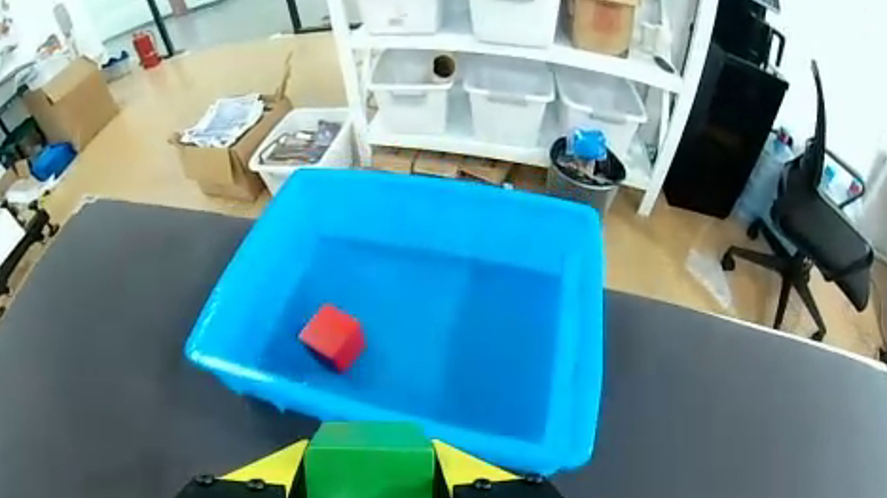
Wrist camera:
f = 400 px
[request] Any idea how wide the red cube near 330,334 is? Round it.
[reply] About 4 cm.
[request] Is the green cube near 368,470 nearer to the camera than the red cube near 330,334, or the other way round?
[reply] The green cube.
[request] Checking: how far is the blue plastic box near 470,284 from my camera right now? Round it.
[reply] About 29 cm.
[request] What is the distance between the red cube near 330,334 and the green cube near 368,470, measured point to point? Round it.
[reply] About 16 cm.
